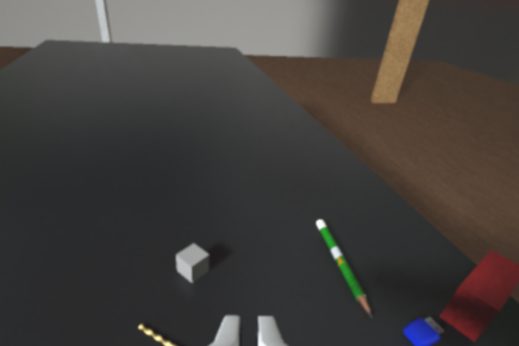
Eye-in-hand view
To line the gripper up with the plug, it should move 14 centimeters right and 6 centimeters down.
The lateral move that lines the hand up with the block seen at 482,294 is 18 centimeters right.
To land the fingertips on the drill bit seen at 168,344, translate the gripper 6 centimeters left, 6 centimeters down and 10 centimeters forward.
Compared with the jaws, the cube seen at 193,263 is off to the left.
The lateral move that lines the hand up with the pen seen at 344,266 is 9 centimeters right.
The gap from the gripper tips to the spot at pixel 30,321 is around 21 centimeters.
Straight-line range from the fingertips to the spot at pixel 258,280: 16 centimeters.
